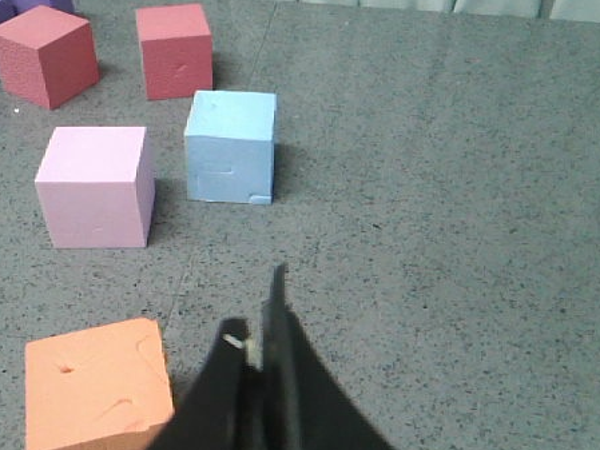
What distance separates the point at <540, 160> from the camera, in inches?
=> The point at <540, 160> sits about 21.2 inches away.
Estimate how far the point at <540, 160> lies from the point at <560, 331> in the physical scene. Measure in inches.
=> Looks like 6.8 inches.
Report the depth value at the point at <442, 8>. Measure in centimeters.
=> That's 73.0 centimeters.
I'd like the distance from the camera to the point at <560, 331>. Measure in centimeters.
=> Estimated at 41.4 centimeters.
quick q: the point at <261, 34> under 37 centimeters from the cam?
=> No
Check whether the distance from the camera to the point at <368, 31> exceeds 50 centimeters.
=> Yes
